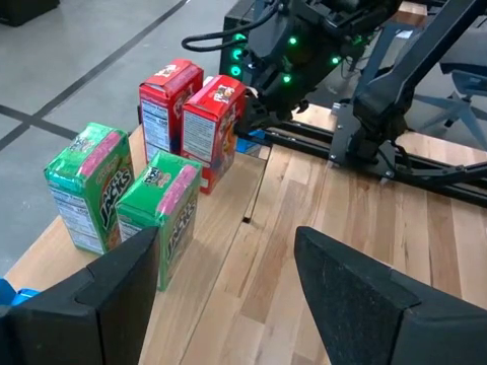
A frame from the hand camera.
jaw tips to the green boxes at pixel (164, 214) forward along the approach axis (inches) = 4.9
